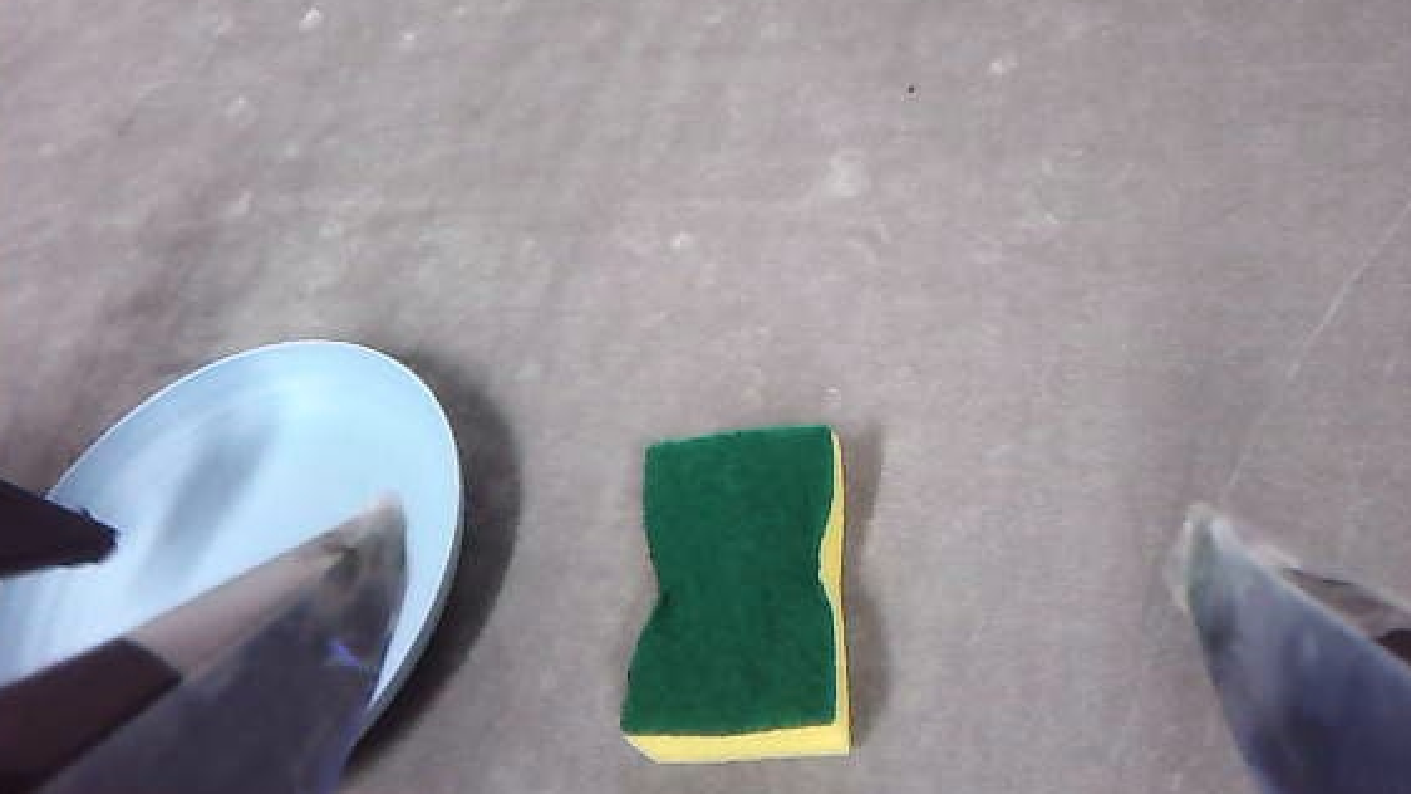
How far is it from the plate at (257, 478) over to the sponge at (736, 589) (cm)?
22.9

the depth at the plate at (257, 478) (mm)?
465

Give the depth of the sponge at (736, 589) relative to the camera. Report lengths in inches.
14.1

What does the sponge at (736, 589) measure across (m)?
0.061

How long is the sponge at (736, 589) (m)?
0.103

